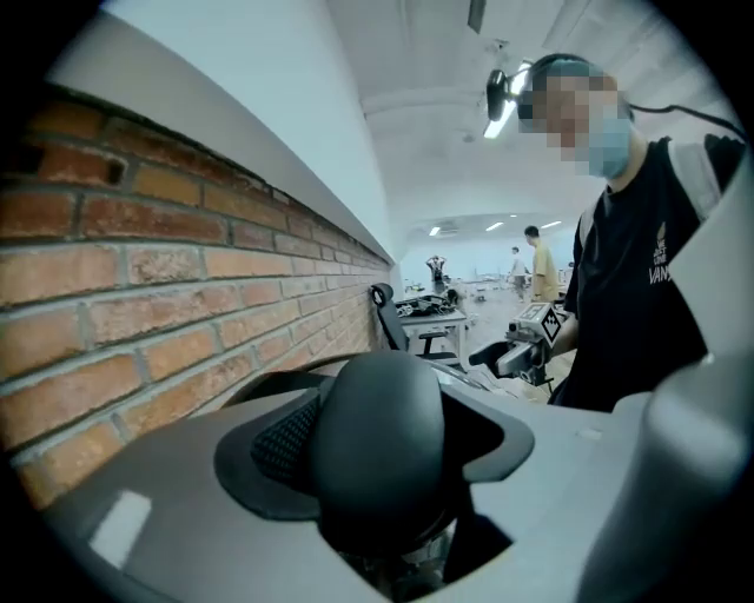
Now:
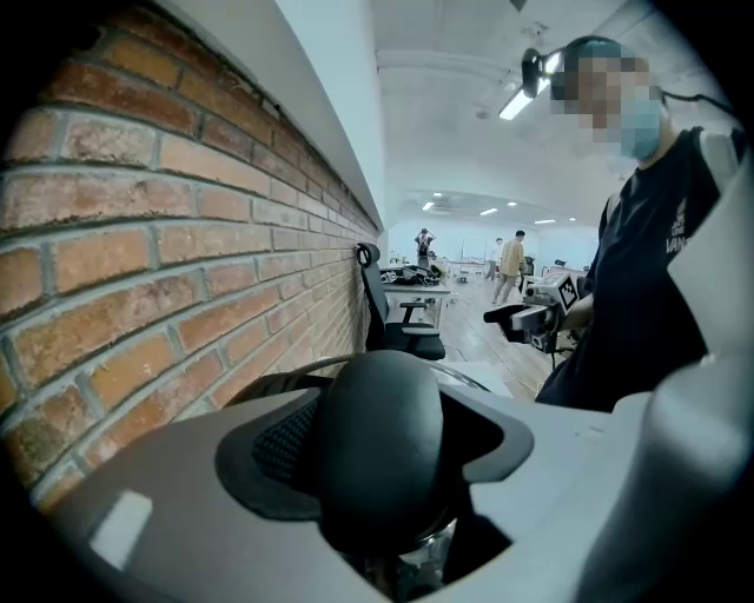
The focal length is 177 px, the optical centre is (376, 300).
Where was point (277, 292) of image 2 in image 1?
[308, 350]
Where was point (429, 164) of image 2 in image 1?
[428, 194]
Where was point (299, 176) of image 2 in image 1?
[313, 246]
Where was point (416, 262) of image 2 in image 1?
[431, 288]
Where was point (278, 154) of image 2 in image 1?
[294, 235]
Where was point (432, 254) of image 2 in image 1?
[447, 278]
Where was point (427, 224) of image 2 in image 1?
[437, 248]
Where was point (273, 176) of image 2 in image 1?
[293, 255]
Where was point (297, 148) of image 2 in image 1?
[308, 223]
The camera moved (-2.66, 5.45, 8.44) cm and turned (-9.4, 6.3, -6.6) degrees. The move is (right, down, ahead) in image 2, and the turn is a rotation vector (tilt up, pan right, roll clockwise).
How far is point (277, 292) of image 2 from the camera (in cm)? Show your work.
Match in image 1: (308, 350)
Lens distortion: too large to triangulate
Estimated depth ≈ 37.8 cm
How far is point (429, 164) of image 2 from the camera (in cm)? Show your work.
Match in image 1: (428, 194)
Lens distortion: too large to triangulate
Estimated depth ≈ 231.3 cm
